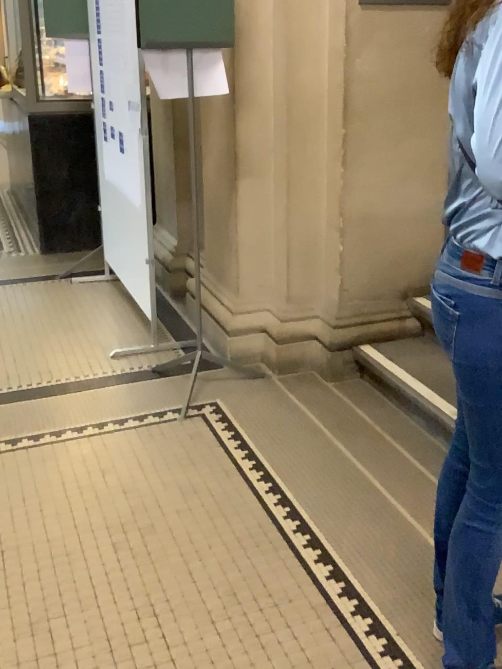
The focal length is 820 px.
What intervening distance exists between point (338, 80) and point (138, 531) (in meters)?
1.93

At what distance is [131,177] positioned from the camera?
12.7 ft

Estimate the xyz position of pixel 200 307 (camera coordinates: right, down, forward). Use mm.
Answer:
(-259, -137, 4252)

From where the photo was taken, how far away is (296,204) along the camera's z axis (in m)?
3.62

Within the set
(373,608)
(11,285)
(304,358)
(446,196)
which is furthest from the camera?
(11,285)

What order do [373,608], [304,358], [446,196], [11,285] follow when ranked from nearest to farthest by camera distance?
[446,196], [373,608], [304,358], [11,285]

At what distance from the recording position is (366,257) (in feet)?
11.7

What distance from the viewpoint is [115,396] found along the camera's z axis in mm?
3523

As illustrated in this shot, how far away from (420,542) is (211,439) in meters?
0.95

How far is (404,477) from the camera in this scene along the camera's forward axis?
9.44ft

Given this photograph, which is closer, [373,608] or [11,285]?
[373,608]

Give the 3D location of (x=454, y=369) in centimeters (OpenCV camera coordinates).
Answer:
(42, 7, 169)

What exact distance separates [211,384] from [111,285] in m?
1.62

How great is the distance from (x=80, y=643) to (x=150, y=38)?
7.37 ft

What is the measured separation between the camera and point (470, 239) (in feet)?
5.22

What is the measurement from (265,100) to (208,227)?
0.85 meters

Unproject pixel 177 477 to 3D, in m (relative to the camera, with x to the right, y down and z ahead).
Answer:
(-0.25, 0.49, 2.91)

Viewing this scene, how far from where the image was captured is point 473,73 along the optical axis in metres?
1.45

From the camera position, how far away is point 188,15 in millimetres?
3116

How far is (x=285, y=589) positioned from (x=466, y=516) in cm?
71

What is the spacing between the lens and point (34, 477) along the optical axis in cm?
292

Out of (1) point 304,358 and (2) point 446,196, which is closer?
(2) point 446,196
